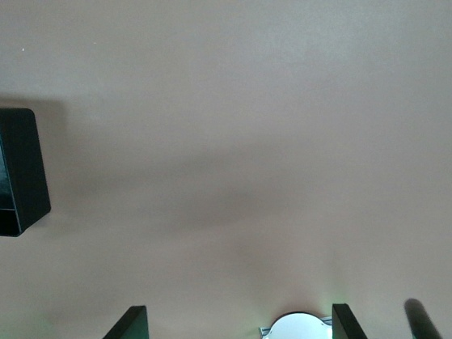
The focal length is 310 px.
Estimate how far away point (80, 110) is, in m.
0.610
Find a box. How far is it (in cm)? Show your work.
Position in the image: (20, 170)
Endpoints: (25, 108), (25, 230)
Apparent size = 230 − 108 = 122 px
True size ≈ 23.4 cm
Distance = focal length × true size ÷ apparent size = 310 × 23.4 ÷ 122 = 59.5 cm
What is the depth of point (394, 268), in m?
0.693
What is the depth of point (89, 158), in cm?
64.2
